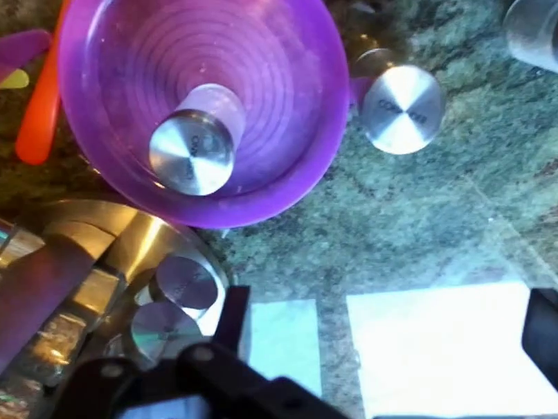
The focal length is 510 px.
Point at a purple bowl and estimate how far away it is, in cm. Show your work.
Pixel: (146, 49)
Edge pixels: (66, 114), (347, 114)
Size in the image = 347 - 66 = 281 px
Real size ~ 18.5 cm
Distance from the camera = focal length * real size / size in the image = 510 * 18.5 / 281 = 33.6 cm
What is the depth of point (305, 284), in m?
0.417
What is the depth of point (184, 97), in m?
0.346
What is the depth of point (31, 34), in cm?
32.7
